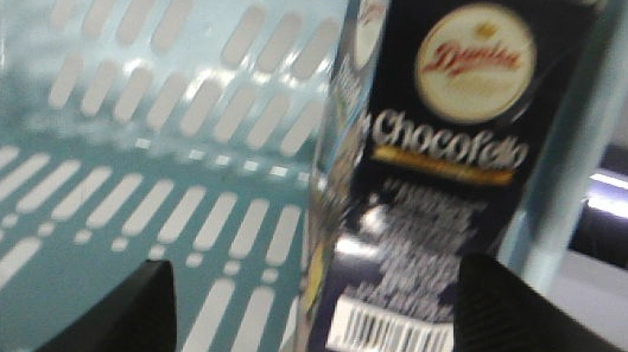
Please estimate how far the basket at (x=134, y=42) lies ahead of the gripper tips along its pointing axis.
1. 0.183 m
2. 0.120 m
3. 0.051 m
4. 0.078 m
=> 1
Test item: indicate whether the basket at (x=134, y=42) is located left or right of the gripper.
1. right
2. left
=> 2
